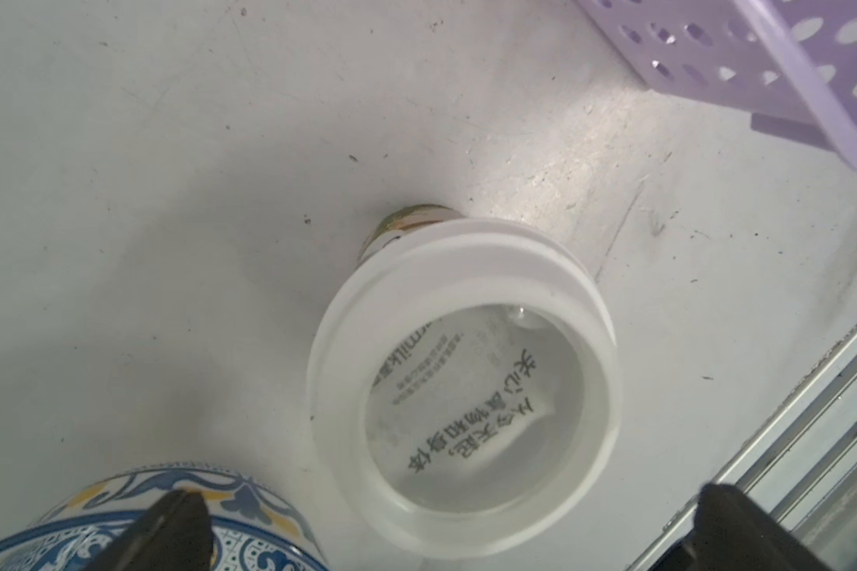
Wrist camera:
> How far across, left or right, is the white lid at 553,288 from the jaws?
2.4 cm to the right
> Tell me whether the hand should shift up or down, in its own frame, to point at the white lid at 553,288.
up
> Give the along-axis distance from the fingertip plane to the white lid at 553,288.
2.6 cm
